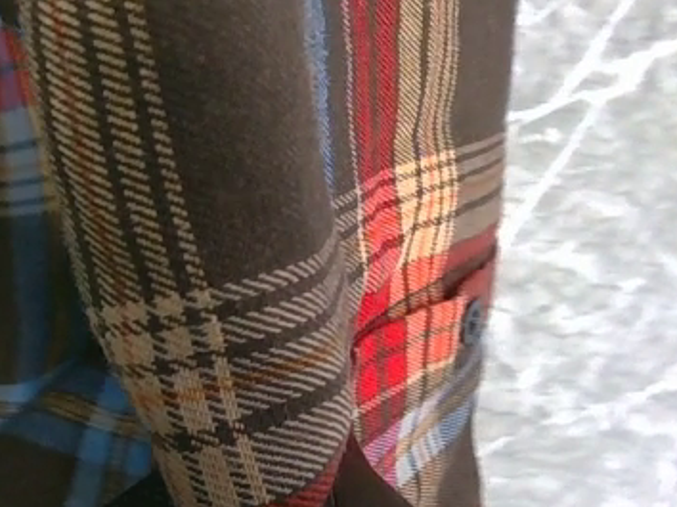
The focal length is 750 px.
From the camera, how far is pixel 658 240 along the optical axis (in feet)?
1.233

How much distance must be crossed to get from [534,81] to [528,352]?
117mm

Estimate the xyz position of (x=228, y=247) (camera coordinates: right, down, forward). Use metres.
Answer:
(-0.011, 0.000, 0.075)

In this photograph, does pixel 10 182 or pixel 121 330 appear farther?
pixel 10 182

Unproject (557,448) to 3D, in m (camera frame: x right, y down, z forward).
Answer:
(0.108, 0.097, 0.369)

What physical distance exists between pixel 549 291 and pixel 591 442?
10.6 centimetres

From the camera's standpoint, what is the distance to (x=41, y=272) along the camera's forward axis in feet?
0.556

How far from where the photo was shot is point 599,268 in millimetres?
351

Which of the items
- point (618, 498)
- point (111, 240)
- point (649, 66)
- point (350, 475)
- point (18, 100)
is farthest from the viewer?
point (618, 498)

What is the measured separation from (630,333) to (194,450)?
0.343 m

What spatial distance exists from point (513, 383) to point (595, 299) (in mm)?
60

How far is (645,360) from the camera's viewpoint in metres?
0.399

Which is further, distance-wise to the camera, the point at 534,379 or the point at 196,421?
the point at 534,379

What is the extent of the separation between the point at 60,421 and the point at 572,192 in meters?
0.233

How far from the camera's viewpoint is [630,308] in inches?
14.80

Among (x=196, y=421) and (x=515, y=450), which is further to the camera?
(x=515, y=450)

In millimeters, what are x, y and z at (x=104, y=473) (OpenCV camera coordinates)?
(-55, 51, 169)

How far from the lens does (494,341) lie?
31.7 cm

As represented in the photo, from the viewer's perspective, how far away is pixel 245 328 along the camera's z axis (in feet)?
0.254

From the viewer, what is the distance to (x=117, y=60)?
0.226 feet

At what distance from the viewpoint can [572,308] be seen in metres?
0.346

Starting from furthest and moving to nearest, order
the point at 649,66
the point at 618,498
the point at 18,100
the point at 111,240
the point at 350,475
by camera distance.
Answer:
the point at 618,498
the point at 649,66
the point at 18,100
the point at 350,475
the point at 111,240

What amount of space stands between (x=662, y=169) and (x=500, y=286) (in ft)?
0.369
